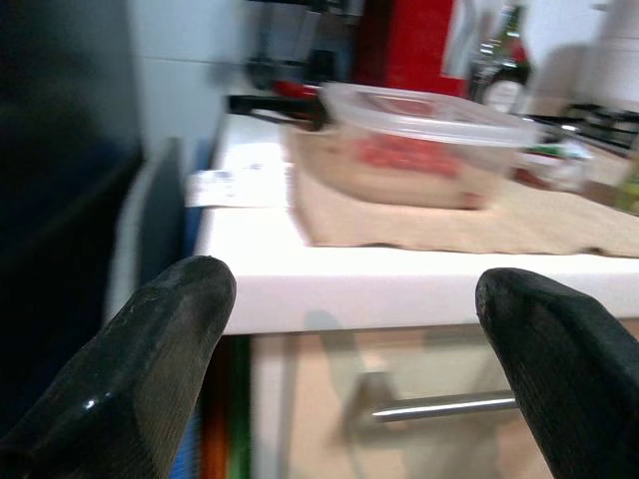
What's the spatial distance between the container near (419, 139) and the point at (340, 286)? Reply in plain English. From the container near (419, 139) to the point at (340, 286) it is 12.6 centimeters.
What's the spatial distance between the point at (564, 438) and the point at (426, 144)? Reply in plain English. From the point at (564, 438) to the point at (426, 144) it is 22.9 centimeters.
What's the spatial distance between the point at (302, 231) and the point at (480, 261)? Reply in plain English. From the point at (302, 231) to the point at (480, 261) it is 10.2 centimeters.
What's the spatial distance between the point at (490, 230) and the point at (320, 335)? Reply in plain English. From the point at (490, 230) to the point at (320, 335) it is 13.1 centimeters.
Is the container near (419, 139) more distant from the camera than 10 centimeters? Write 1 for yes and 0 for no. 1
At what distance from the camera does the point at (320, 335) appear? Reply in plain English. From the viewpoint of this photo, the point at (320, 335) is 22.6 centimeters away.
